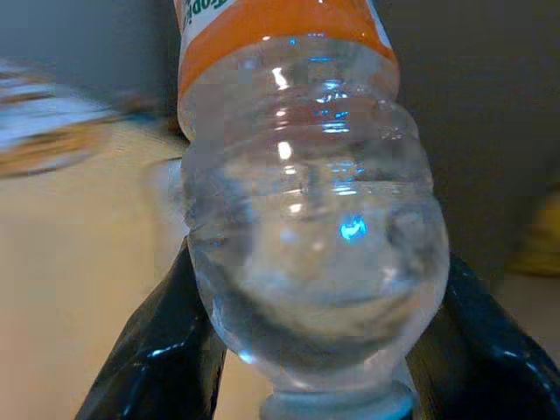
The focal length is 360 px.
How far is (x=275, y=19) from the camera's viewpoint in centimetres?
7.2

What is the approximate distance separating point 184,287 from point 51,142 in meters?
0.352

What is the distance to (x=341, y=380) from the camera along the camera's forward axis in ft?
0.215

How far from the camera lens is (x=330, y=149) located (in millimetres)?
69

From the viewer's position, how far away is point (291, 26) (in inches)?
2.83

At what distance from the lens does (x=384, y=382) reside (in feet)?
0.221

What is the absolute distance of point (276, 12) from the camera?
0.237ft

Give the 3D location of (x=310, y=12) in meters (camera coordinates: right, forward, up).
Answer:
(0.006, 0.073, 0.041)

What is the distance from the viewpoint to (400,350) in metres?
0.066

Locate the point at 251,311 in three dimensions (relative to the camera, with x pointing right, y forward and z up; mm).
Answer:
(-6, 66, -18)

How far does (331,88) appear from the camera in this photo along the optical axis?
73 mm

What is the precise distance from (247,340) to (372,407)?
0.026 meters

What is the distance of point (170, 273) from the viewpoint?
72 mm

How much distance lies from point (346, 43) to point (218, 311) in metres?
0.060

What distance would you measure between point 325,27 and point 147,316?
0.066 meters

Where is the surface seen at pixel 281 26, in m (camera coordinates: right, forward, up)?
(0.000, 0.072, 0.037)
